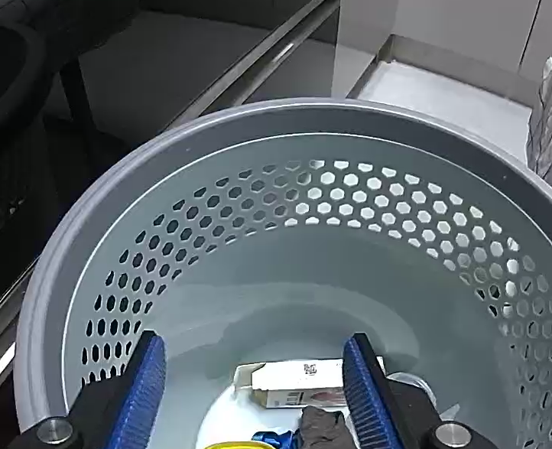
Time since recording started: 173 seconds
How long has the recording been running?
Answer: 173 seconds
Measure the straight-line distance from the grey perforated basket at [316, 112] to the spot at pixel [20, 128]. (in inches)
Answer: 6.5 inches
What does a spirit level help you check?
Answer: Whether a surface is level or plumb
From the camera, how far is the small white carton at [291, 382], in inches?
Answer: 14.4 inches
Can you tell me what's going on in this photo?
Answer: A gripper with blue ridged fingers is reaching into a grey perforated basket that holds a white box and a few other small items.
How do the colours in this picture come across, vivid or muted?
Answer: Mostly muted and greyish
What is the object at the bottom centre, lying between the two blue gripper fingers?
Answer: It is a small white cardboard box with printing on it.
